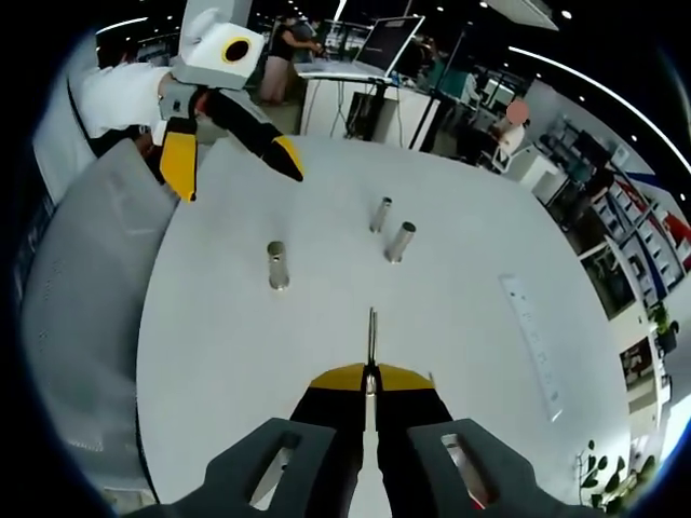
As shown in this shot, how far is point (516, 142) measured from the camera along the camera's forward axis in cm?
195.3

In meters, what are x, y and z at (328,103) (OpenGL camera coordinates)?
(-0.270, 1.416, -1.641)

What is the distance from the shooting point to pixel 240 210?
0.318 meters

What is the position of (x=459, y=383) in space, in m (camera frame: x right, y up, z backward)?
(0.125, -0.150, -0.240)

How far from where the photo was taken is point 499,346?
284 mm

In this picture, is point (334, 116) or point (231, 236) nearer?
point (231, 236)

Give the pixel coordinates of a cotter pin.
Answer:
(369,331)

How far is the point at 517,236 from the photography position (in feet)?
1.588

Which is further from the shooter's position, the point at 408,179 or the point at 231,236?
the point at 408,179

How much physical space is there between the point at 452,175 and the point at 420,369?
1.747 feet

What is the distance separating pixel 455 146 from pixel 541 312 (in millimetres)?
2885

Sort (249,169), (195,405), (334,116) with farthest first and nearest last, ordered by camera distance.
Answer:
(334,116) → (249,169) → (195,405)

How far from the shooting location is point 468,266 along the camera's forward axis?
36.6 centimetres

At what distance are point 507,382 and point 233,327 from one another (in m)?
0.372

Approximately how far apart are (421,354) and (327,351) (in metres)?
0.112

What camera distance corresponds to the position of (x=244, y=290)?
0.248m

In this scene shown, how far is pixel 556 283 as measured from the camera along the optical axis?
42.8 centimetres

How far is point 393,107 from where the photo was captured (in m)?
1.714
